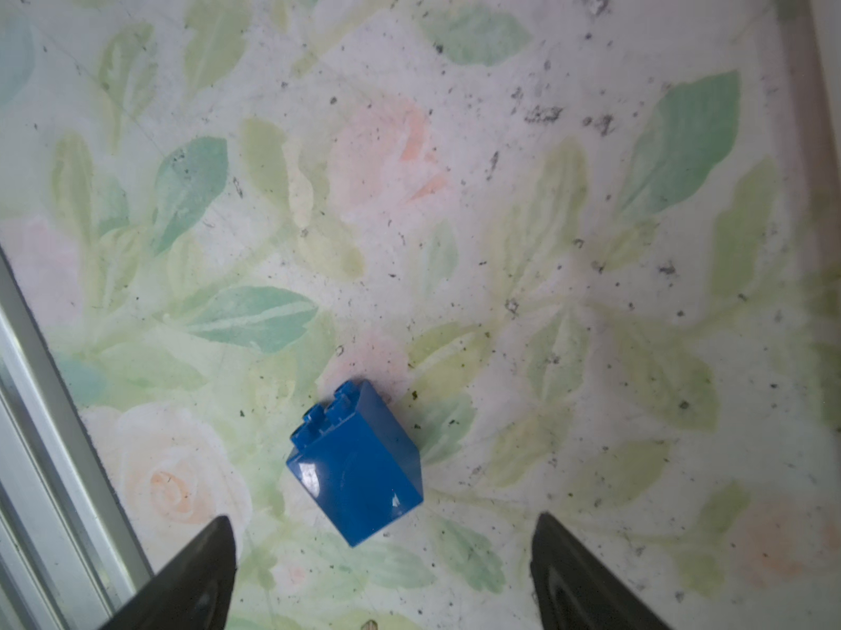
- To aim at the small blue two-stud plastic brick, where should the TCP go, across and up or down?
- left: 0.4 inches, up: 0.0 inches
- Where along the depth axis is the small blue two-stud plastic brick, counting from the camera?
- 4.6 inches
